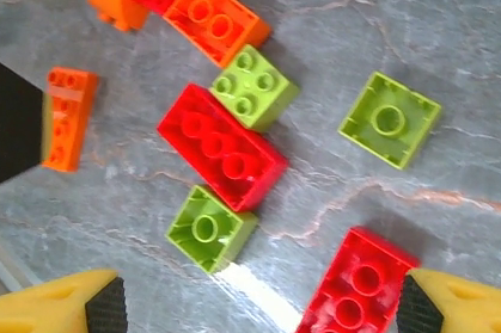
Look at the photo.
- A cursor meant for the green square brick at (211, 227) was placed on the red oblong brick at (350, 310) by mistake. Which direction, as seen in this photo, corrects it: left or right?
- left
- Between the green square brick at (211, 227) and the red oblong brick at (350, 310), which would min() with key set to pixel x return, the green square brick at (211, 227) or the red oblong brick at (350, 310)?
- the green square brick
